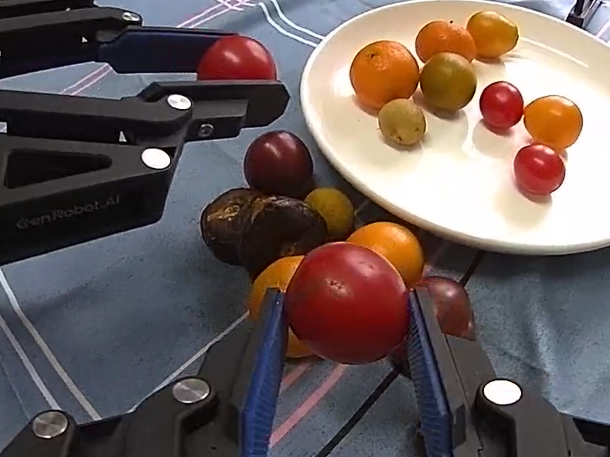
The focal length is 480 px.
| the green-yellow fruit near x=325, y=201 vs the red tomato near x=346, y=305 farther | green-yellow fruit |
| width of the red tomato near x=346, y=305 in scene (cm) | 3.0 |
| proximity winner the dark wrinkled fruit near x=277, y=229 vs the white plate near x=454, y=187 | dark wrinkled fruit |
